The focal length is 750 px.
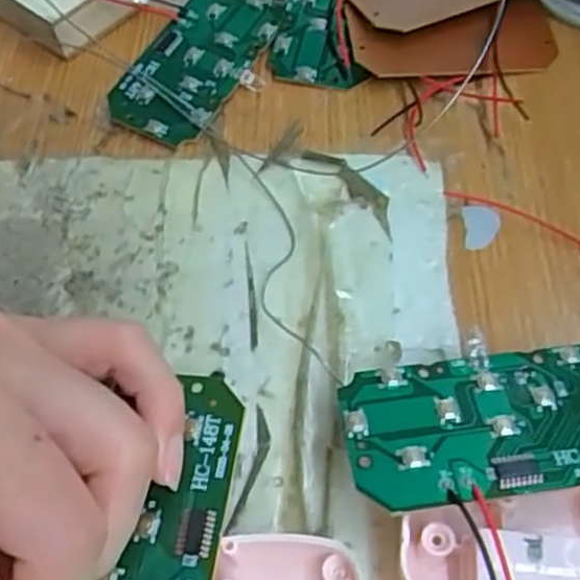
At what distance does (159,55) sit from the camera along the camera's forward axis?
27.1cm

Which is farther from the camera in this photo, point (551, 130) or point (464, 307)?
point (551, 130)

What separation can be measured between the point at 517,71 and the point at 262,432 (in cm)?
15.9

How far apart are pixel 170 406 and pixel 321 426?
0.150 feet

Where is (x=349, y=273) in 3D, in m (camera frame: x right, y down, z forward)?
(0.018, -0.005, 0.222)

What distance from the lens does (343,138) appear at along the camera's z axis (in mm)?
254

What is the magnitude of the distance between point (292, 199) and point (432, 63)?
7.5 cm

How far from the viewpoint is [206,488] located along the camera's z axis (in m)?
0.173

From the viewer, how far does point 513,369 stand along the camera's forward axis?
0.187m

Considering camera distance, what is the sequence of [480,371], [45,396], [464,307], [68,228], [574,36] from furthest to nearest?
[574,36], [68,228], [464,307], [480,371], [45,396]

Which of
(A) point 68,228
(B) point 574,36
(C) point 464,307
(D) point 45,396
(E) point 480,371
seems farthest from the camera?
(B) point 574,36

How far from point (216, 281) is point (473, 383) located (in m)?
0.083

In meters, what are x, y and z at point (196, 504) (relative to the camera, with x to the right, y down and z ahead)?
(-0.021, 0.048, 0.171)

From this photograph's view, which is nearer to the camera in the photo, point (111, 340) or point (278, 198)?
point (111, 340)

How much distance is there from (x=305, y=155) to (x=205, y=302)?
0.063 m

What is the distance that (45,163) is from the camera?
0.255 metres

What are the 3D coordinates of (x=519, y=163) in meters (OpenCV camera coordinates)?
(0.076, -0.042, 0.243)

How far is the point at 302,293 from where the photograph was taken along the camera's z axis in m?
0.220

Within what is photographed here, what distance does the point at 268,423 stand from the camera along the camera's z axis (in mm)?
200

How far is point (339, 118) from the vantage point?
0.259 meters

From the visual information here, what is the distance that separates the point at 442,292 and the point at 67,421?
0.113 m

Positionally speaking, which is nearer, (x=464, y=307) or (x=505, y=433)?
(x=505, y=433)

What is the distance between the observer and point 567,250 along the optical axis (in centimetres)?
22.2
